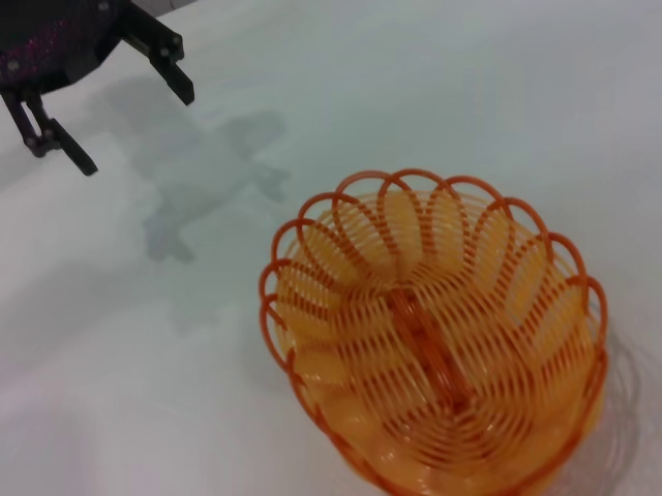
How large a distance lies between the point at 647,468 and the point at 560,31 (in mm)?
380

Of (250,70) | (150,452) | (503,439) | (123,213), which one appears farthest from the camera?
(250,70)

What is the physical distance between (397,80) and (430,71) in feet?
0.091

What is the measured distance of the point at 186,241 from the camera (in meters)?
0.429

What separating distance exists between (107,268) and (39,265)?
56 millimetres

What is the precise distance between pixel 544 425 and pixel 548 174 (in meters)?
0.197

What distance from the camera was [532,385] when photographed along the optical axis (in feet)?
0.880

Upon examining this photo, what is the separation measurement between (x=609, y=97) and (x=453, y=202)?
190mm

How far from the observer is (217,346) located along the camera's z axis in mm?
355

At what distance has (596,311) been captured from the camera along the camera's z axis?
32.1 centimetres

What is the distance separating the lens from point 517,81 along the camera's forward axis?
483 mm

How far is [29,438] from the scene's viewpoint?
0.337 meters

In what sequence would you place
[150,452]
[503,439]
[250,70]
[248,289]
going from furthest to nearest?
[250,70], [248,289], [150,452], [503,439]

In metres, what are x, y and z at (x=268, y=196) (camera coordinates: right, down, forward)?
(-0.050, -0.038, 0.444)

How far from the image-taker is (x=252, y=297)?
37.7cm

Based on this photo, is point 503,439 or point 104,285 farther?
point 104,285

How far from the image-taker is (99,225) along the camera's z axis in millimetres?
462

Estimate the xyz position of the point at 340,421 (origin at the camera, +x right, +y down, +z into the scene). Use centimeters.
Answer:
(0.1, 7.4, 27.0)

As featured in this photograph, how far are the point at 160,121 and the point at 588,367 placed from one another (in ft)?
1.395

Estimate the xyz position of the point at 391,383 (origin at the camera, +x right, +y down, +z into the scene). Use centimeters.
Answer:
(2.4, 6.1, 28.5)

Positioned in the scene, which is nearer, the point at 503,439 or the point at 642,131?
the point at 503,439

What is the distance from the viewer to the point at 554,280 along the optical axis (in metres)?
0.284

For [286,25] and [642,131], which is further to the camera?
[286,25]
